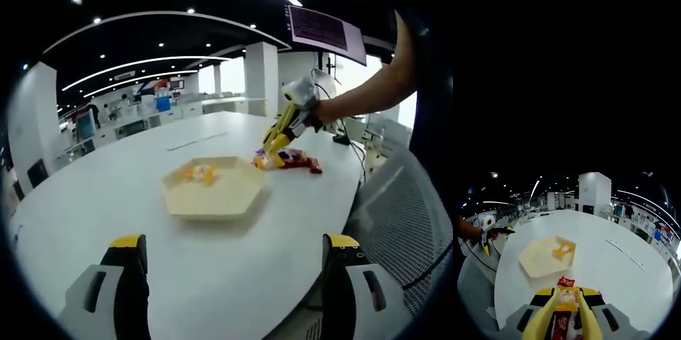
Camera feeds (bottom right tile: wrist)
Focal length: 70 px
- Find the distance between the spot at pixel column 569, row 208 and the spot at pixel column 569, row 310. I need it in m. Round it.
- about 6.96 m
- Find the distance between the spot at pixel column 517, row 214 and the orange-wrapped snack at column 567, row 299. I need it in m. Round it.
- about 7.24 m
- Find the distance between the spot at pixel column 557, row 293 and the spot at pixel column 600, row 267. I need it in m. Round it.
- about 0.19 m
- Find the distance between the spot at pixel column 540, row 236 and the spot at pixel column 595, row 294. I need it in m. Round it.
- about 0.42 m
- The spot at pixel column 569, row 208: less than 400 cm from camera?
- no
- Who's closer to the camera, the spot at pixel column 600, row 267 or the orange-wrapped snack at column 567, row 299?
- the orange-wrapped snack at column 567, row 299
